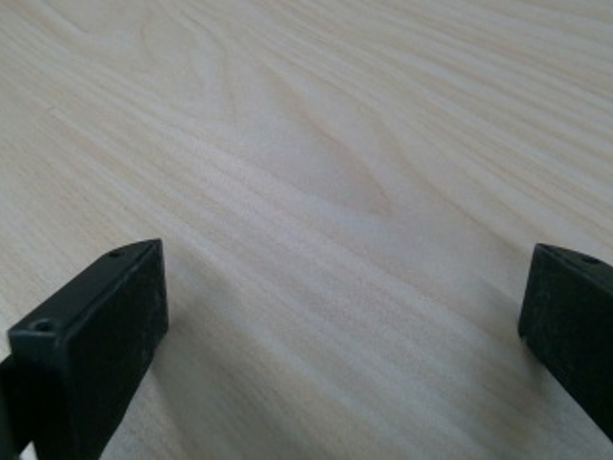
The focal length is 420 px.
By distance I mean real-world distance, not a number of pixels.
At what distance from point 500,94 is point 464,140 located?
25 millimetres

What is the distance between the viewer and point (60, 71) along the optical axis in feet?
0.464

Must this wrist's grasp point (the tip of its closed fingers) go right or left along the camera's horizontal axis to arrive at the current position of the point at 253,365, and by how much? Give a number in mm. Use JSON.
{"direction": "left", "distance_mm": 20}

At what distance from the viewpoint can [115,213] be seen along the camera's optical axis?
0.115 m

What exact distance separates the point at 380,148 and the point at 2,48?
139 mm

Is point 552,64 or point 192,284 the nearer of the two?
point 192,284

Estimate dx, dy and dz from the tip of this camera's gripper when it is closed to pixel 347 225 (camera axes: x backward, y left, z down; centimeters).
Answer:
(-0.1, -0.4, -0.8)

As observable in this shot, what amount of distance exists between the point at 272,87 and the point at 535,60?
0.304 ft

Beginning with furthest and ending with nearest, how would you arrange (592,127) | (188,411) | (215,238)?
(592,127)
(215,238)
(188,411)

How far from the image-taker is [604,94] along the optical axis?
139 mm

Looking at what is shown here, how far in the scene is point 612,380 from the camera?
66mm

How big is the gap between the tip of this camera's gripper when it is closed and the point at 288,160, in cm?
3.2

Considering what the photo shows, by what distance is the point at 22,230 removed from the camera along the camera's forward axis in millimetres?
112

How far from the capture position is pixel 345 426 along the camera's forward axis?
3.53 inches

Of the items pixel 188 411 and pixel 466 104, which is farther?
pixel 466 104

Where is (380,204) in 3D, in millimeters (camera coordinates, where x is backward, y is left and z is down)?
(-117, -21, -7)

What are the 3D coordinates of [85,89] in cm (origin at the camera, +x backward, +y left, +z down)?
(-13.7, 7.4, -4.7)

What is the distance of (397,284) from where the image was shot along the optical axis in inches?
4.15

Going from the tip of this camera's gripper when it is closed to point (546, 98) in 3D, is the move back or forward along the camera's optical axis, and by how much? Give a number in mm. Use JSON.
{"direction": "forward", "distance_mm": 25}

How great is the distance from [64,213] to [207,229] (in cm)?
4.1

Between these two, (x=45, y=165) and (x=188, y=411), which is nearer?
(x=188, y=411)

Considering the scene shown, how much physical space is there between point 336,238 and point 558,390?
0.062 m

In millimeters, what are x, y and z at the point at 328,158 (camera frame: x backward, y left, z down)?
(-124, -7, -21)

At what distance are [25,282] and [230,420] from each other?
2.51 inches

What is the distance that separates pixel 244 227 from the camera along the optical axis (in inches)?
4.45

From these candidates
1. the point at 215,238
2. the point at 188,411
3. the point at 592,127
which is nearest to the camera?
the point at 188,411

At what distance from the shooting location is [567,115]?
0.134 meters
